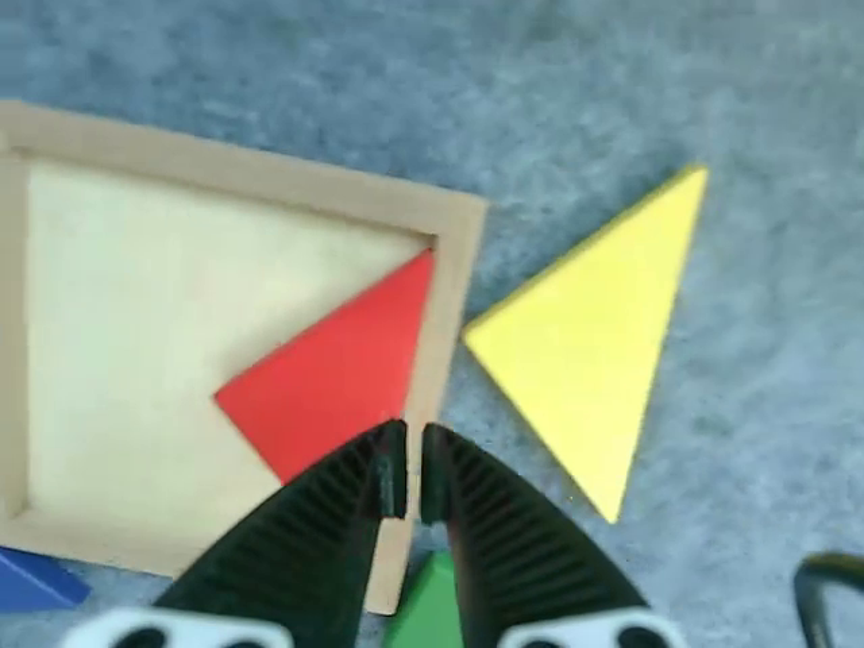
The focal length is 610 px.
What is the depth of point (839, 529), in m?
0.17
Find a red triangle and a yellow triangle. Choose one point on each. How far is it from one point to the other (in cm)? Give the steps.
Red triangle: at (331, 380), depth ≈ 15.2 cm
Yellow triangle: at (594, 359), depth ≈ 15.0 cm
Offset across the image ≈ 6.6 cm
Depth offset = 15.2 - 15.0 = 0.2 cm
Straight-line distance = √(offset across the image² + depth offset²) = √(6.6² + 0.2²) = 6.6 cm
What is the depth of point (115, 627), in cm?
7.0
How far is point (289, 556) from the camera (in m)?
0.09
